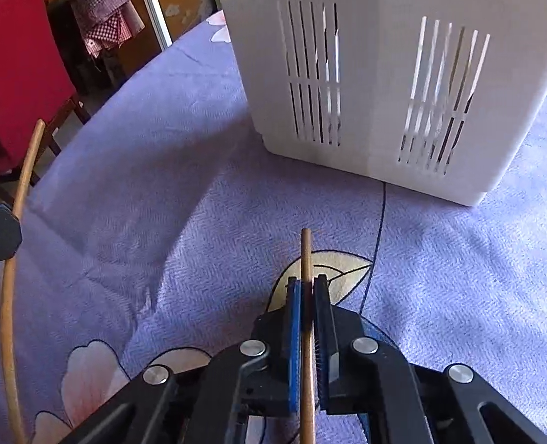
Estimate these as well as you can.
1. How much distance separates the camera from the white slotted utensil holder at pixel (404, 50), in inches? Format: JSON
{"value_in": 3.5}
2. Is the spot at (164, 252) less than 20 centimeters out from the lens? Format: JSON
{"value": true}
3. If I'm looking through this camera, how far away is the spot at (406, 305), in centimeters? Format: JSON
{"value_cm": 12.1}
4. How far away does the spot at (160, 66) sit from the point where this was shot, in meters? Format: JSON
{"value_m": 0.286}
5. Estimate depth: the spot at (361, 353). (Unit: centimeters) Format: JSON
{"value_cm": 7.5}
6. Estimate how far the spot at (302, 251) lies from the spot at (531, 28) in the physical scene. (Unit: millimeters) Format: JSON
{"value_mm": 127}
